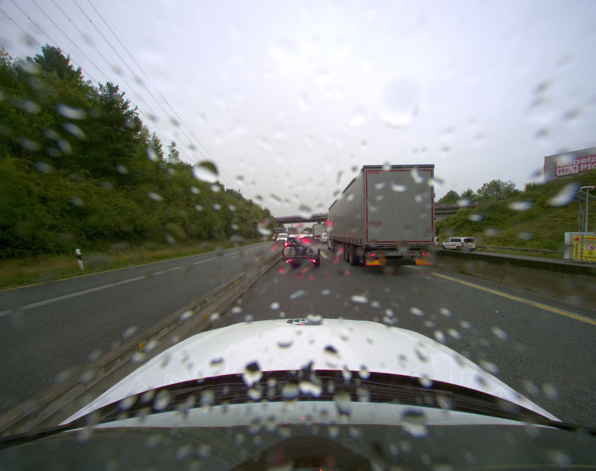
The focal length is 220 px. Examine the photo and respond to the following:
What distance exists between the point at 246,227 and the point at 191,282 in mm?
41587

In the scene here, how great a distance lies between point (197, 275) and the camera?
28.9 ft

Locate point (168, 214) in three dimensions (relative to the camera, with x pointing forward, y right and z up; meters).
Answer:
(21.09, -12.61, 1.84)

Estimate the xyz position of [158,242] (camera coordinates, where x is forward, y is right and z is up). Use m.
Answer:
(19.45, -12.52, -0.72)

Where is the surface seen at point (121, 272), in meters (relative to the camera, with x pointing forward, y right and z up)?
(9.46, -7.66, -1.62)

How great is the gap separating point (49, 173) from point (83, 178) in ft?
17.5

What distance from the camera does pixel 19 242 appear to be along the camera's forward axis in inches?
385

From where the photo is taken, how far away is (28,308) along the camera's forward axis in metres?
4.82

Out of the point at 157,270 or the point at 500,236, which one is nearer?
the point at 157,270

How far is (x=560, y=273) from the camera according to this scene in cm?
540

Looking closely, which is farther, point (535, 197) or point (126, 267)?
point (535, 197)

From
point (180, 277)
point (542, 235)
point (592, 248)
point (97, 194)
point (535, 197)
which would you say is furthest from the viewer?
point (535, 197)

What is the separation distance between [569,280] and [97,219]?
20.4m

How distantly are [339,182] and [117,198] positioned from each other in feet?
62.8

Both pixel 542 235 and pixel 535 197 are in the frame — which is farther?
pixel 535 197

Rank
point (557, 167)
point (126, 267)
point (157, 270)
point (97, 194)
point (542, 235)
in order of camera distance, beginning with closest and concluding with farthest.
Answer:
point (157, 270)
point (126, 267)
point (97, 194)
point (542, 235)
point (557, 167)

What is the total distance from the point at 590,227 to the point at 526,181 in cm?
4494

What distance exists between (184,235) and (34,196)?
12.3m

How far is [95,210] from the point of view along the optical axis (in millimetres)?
13450

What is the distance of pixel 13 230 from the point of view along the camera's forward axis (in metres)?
9.30

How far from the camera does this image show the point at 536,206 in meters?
36.4

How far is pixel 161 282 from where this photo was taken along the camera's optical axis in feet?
24.2

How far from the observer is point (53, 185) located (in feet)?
43.5
